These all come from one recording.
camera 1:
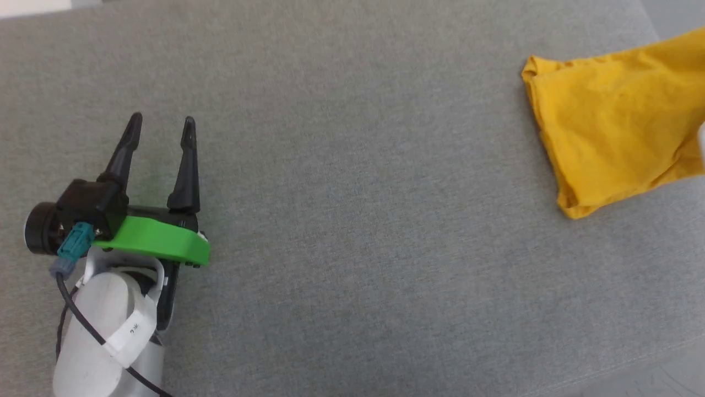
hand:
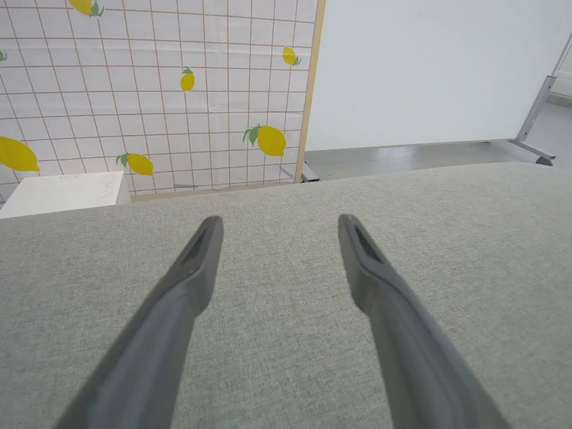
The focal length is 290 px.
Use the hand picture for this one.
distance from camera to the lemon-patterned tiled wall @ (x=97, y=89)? 55.4 cm
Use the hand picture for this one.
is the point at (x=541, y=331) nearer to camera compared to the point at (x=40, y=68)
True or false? true
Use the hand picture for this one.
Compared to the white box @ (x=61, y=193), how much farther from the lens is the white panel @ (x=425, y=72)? 39.7 cm
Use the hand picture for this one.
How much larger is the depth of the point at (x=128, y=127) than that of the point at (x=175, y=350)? 55.1 cm
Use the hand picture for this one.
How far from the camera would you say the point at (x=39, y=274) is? 16.7 cm
